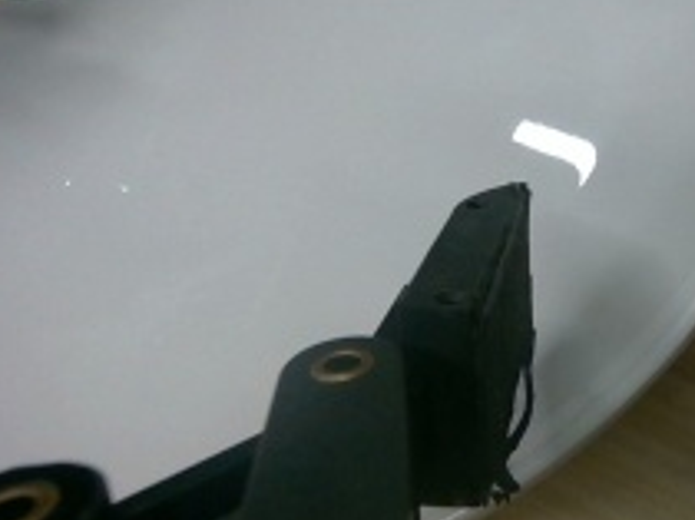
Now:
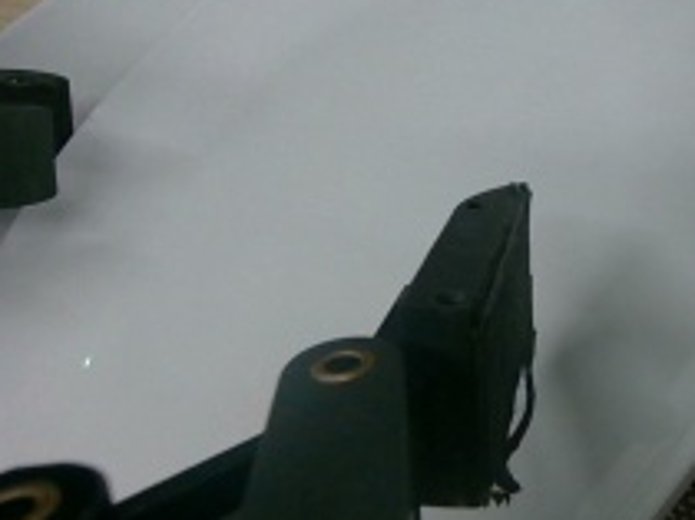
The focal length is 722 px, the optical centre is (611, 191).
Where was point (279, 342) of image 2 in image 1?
hidden
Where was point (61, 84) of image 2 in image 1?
moved
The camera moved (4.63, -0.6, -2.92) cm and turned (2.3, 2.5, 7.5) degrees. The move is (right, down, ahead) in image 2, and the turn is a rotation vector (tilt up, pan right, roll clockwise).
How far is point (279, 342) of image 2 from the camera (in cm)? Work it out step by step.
Match in image 1: hidden, so can't triangulate
Depth by eye: about 16.3 cm
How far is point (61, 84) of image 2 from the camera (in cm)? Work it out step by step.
Match in image 1: it moved, so can't triangulate
Depth by eye: about 19.1 cm
